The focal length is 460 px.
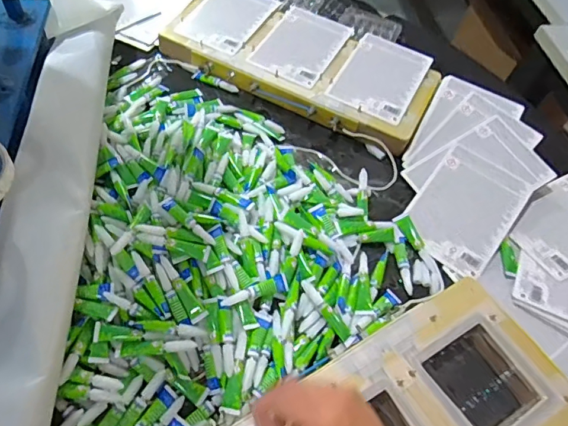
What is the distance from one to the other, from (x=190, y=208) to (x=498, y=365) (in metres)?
0.38

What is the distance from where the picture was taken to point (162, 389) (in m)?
0.47

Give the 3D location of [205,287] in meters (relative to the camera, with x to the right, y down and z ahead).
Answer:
(-0.090, 0.084, 0.519)

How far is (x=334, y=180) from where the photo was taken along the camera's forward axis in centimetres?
64.3

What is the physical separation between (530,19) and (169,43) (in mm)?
786

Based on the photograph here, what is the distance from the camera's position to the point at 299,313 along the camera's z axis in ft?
1.77

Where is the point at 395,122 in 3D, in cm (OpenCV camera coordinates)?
(15.5, -13.0, 68.3)

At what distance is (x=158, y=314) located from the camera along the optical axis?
0.49 metres

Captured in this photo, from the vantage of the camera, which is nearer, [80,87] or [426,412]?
[426,412]

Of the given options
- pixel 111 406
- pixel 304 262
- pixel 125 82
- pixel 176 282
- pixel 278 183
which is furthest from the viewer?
pixel 125 82

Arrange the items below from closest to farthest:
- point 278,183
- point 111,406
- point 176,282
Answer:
point 111,406, point 176,282, point 278,183

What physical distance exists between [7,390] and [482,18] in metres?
1.65

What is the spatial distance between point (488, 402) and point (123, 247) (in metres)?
0.41

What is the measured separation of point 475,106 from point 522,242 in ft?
0.68

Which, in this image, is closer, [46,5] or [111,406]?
[111,406]

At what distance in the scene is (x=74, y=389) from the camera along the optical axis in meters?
0.43

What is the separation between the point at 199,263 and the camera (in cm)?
52.1

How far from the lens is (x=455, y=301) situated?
0.54 m

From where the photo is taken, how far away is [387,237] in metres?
0.60

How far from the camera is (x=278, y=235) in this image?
56.4 cm

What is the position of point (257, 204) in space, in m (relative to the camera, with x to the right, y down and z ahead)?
(-0.035, -0.011, 0.580)

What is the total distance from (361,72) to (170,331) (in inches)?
19.06
